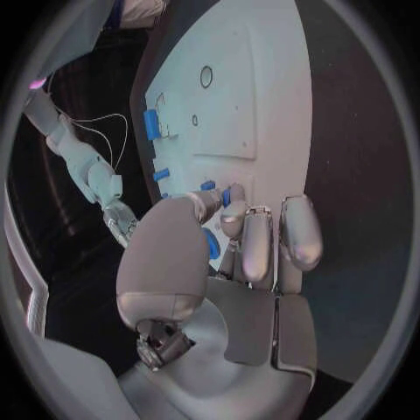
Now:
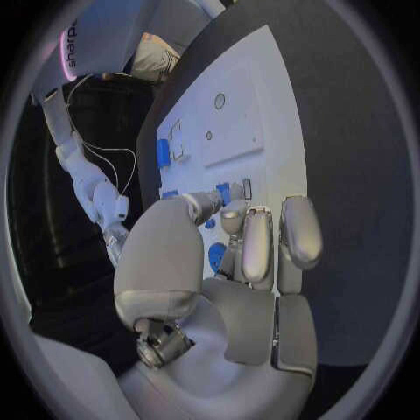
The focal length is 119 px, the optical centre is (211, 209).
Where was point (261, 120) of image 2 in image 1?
[257, 118]
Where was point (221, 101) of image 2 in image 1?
[208, 77]
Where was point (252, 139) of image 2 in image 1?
[242, 143]
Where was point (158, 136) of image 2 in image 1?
[147, 102]
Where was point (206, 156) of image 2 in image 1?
[193, 143]
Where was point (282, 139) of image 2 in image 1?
[281, 155]
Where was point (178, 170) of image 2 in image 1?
[169, 145]
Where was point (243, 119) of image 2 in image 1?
[234, 112]
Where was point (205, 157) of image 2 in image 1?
[191, 144]
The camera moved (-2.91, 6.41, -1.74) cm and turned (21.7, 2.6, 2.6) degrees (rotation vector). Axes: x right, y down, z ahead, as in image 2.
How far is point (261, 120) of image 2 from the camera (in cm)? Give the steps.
Same point in image 1: (257, 118)
Lens distortion: too large to triangulate
Estimated depth ≈ 13.2 cm
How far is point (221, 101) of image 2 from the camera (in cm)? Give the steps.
Same point in image 1: (208, 77)
Lens distortion: too large to triangulate
Estimated depth ≈ 15.8 cm
